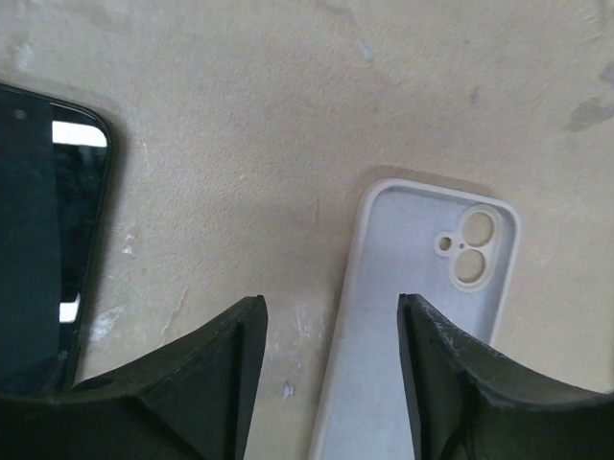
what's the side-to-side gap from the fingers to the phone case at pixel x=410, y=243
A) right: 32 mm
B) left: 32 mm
A
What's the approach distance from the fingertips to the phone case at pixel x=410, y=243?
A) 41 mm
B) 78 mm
A
